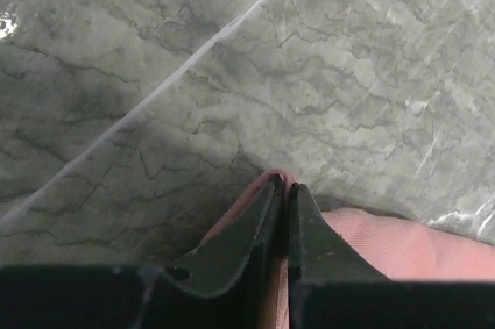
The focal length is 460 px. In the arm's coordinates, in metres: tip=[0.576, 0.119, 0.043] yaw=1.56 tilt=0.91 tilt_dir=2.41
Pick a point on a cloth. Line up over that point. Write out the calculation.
Cloth: pixel (407, 250)
Spot straight below the gripper: (249, 174)
Gap right in the picture ≈ 0.091 m
Gap up in the picture ≈ -0.059 m
Picture right, in the arm's axes = (cos(yaw), sin(yaw)) = (cos(1.56), sin(1.56)) = (0.011, 1.000)
Picture up, in the arm's axes = (-sin(yaw), cos(yaw)) = (-1.000, 0.011)
Move = gap right × picture right + gap up × picture up = 0.091 × (0.011, 1.000) + (-0.059) × (-1.000, 0.011) = (0.060, 0.090) m
Target = tip + move = (0.576, 0.119) + (0.060, 0.090) = (0.636, 0.209) m
Distance to move = √(0.060² + 0.090²) = 0.108 m
Already lined up (within 0.02 m)? 0.108 ≥ 0.02, so no
